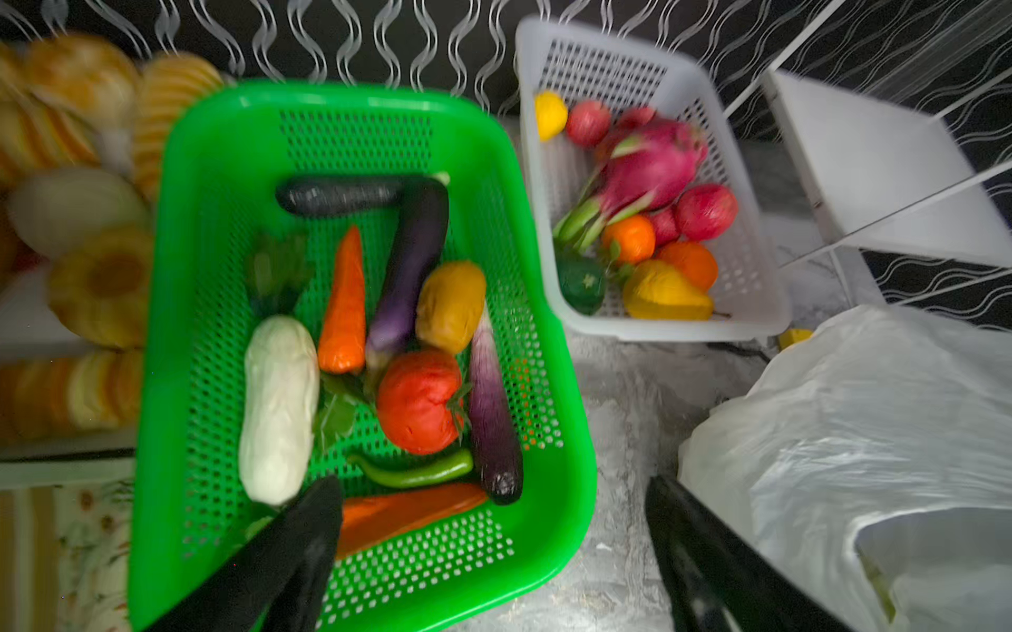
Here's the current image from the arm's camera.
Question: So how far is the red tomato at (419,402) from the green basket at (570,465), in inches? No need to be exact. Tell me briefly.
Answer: Estimated: 5 inches.

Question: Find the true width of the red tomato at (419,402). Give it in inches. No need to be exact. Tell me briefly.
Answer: roughly 2 inches

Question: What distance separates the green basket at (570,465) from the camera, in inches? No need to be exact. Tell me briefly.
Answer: Roughly 10 inches.

